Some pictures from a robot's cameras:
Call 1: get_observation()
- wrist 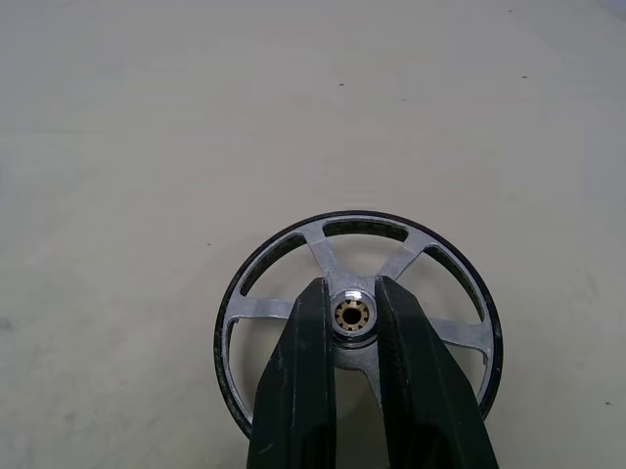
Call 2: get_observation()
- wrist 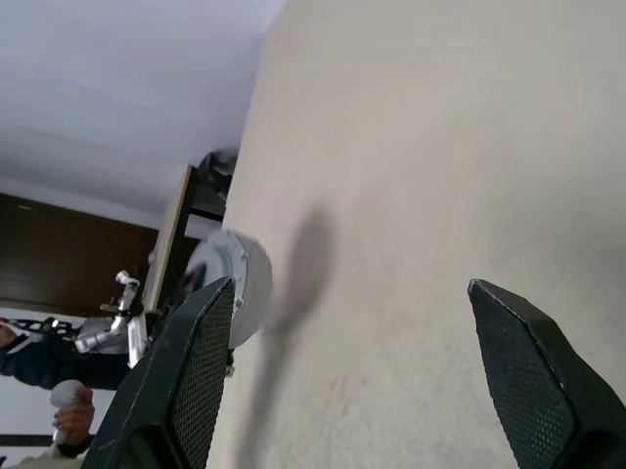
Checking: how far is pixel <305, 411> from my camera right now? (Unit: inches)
10.4 in
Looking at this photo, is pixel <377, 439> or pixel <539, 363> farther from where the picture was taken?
pixel <377, 439>
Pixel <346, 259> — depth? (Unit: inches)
10.4 in
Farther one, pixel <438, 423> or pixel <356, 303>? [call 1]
pixel <356, 303>
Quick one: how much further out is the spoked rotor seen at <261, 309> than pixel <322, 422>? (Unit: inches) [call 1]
1.5 in
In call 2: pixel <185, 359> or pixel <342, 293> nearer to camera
pixel <185, 359>
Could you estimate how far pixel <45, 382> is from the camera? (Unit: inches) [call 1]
5.0 in
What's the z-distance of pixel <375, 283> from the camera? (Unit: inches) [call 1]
3.5 in
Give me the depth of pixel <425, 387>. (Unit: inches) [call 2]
7.0 in
